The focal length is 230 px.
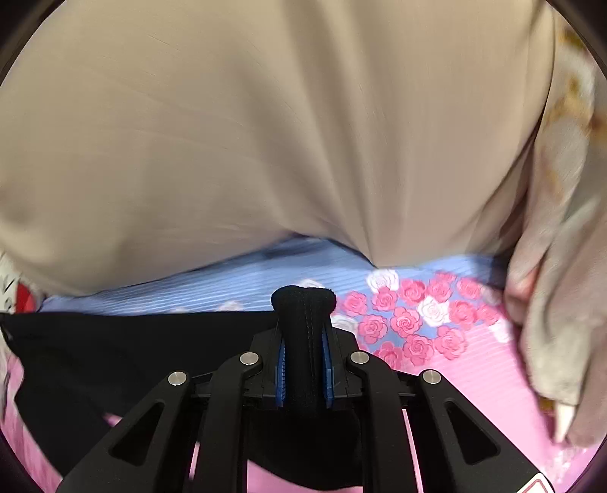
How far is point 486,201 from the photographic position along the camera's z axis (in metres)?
0.202

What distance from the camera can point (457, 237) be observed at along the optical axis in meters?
0.240

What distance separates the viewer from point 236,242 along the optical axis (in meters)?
0.262

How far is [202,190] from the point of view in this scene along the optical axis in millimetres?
193

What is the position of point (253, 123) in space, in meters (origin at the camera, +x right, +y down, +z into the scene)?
(-0.039, -0.100, 0.158)

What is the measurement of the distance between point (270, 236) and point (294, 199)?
0.063m

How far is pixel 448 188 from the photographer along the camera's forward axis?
192 millimetres

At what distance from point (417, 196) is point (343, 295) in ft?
0.442

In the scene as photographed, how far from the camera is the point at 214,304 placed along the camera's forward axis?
287mm

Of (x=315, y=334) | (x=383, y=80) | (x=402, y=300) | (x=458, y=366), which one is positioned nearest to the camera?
(x=315, y=334)

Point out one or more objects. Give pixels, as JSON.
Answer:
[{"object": "flowered bed sheet", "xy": [455, 379]}]

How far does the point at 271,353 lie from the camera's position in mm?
87

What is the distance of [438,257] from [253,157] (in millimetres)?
240

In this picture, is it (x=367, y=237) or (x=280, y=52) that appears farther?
(x=367, y=237)

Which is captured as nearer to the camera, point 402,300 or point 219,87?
point 219,87

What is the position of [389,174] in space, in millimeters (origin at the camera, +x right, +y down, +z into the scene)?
(74, -68, 186)

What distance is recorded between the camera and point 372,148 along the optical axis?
171 millimetres

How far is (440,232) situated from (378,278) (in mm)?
92
